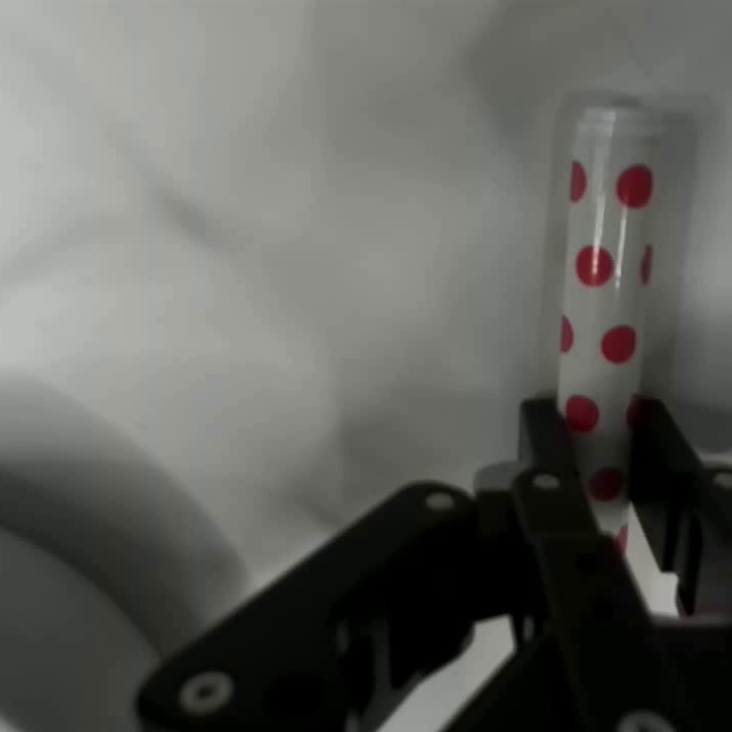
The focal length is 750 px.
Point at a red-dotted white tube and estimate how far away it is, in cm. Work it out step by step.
Location: (614, 201)
Opposite edges: (560, 321), (643, 326)
Size in the image = sqrt((643 - 560)^2 + (326 - 321)^2) = 83 px
Physical size: about 1.7 cm
Distance = focal length * physical size / size in the image = 750 * 1.7 / 83 = 15.4 cm
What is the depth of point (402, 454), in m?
0.184
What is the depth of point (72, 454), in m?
0.186
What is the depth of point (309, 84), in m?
0.155
